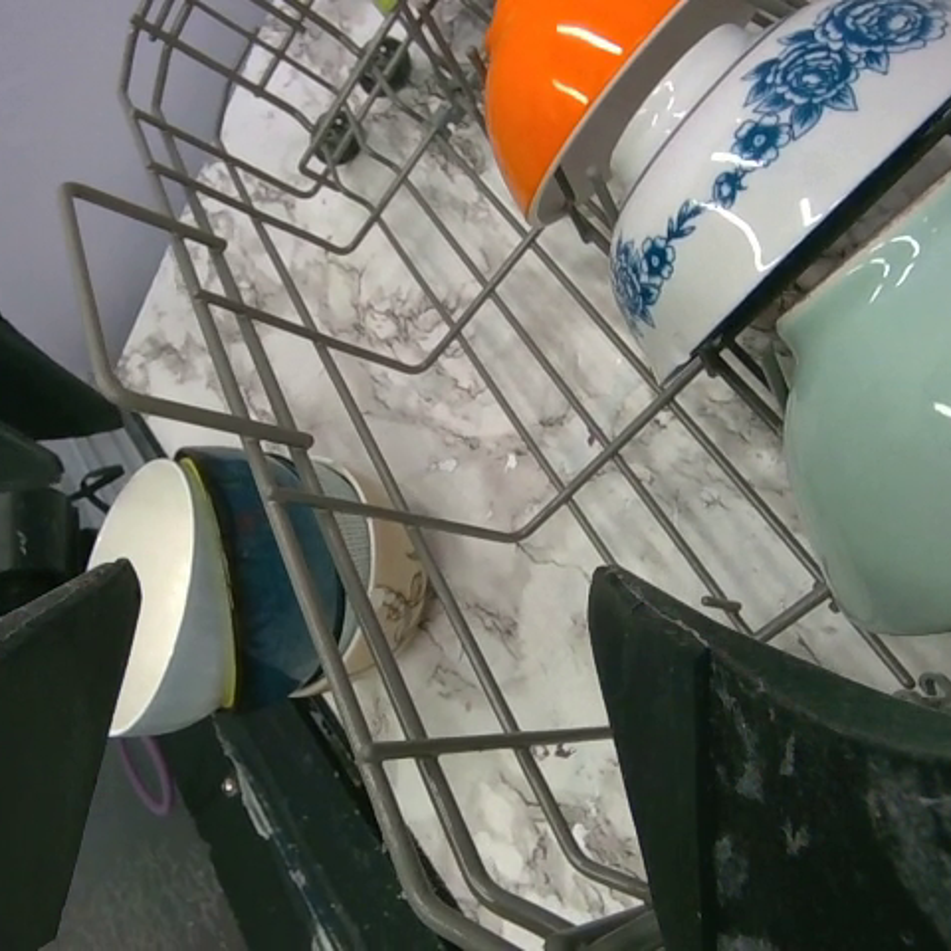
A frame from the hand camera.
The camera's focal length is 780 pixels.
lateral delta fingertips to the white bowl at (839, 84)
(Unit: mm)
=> Right 103 mm.
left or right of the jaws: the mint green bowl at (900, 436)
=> Right.
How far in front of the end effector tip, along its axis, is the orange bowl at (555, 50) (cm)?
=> About 16.7 cm.
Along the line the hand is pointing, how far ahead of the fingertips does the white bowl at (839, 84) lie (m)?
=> About 0.090 m.
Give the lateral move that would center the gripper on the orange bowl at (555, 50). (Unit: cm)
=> Right 5.7 cm.
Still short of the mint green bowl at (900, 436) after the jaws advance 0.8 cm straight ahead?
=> Yes.
